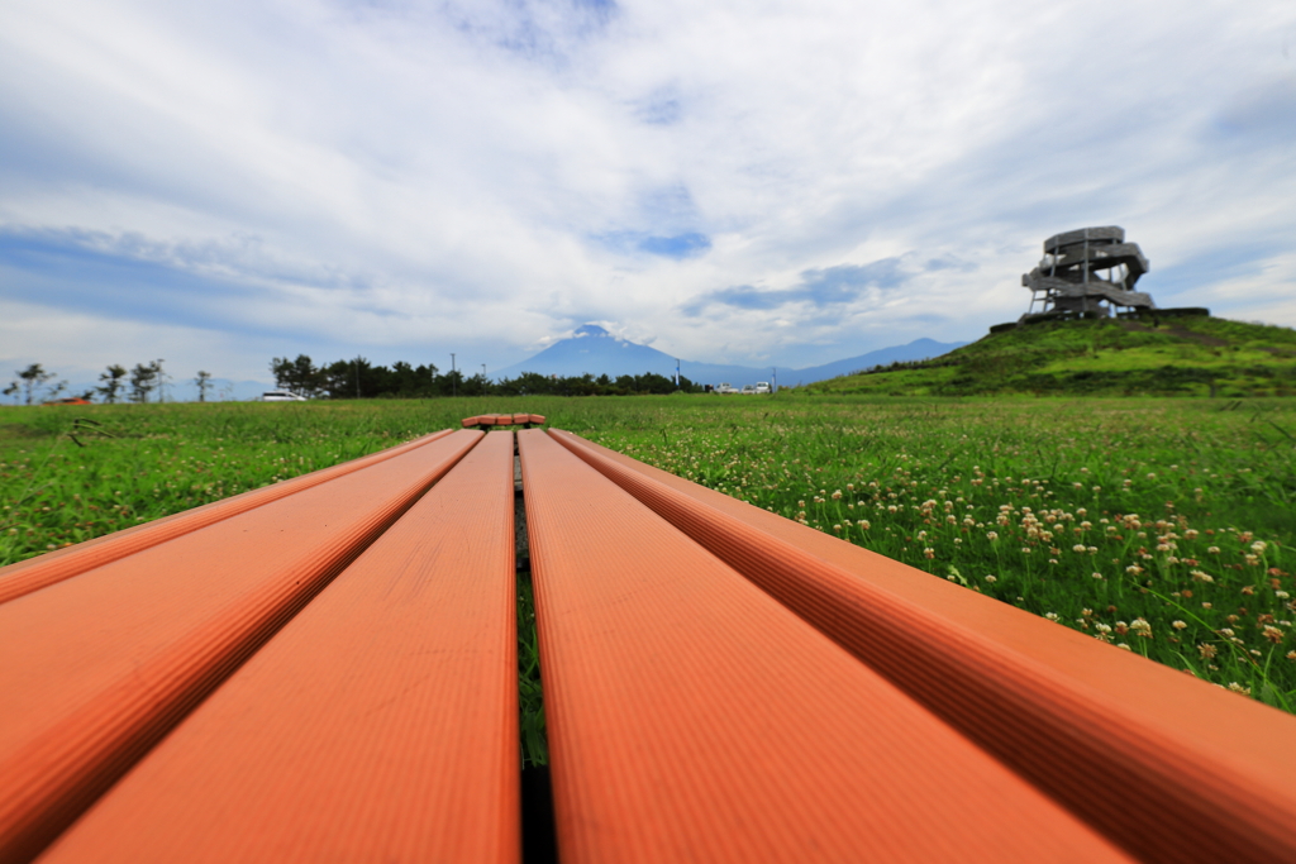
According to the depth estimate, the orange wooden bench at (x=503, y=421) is 11 feet from the camera.
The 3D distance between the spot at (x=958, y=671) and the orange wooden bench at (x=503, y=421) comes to 8 feet.
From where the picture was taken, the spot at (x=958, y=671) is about 7 feet away.
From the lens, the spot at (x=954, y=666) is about 7 feet away.
